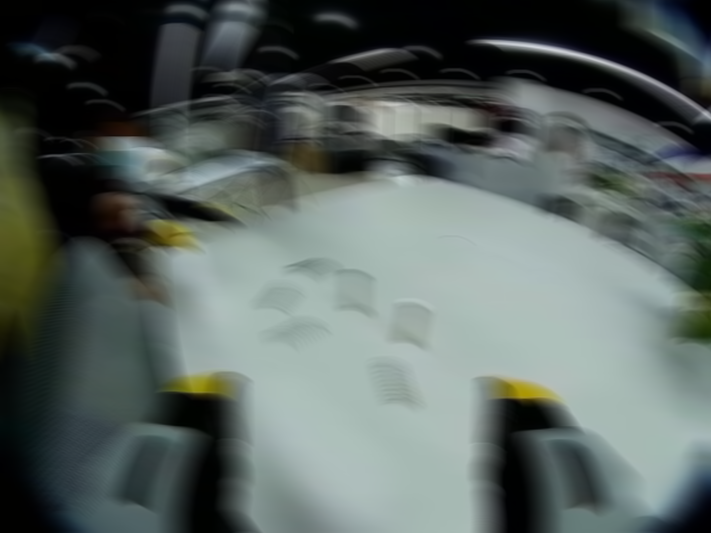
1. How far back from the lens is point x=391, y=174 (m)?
4.95m.
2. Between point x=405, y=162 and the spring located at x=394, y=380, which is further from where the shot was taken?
Point x=405, y=162.
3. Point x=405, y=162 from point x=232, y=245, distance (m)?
5.48m.
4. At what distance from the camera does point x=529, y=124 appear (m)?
2.14m.
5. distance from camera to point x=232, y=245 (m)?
0.52m.
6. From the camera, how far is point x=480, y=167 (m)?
1.10m.
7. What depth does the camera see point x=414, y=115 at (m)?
5.42m.
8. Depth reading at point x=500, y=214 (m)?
0.73m.
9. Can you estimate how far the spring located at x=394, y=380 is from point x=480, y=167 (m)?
1.21m.
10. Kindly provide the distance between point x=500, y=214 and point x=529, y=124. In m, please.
2.62m.
